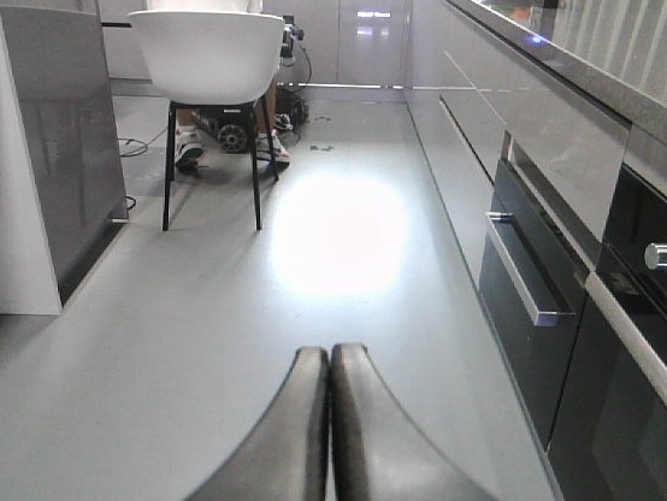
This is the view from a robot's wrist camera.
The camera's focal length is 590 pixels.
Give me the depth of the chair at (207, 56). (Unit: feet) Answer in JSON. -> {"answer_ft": 6.5}
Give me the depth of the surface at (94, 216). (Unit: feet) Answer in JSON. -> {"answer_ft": 6.5}
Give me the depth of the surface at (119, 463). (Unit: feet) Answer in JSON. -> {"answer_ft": 4.2}
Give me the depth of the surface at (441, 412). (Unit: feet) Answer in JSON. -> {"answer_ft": 4.7}
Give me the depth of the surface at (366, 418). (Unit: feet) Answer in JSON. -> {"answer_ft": 0.3}
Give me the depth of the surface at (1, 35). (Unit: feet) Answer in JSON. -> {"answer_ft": 4.5}
